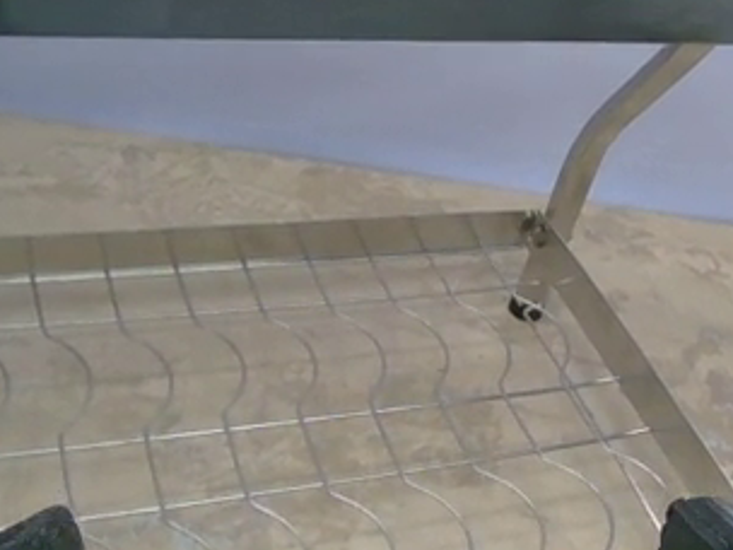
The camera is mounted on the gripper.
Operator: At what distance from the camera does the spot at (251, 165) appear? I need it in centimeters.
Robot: About 76.3 centimeters
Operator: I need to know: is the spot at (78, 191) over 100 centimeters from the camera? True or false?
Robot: False
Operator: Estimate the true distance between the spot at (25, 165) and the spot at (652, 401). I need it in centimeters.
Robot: About 44.0 centimeters
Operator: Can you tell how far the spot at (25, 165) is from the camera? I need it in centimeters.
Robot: About 71.6 centimeters
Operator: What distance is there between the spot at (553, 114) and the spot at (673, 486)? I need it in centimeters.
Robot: About 31.6 centimeters
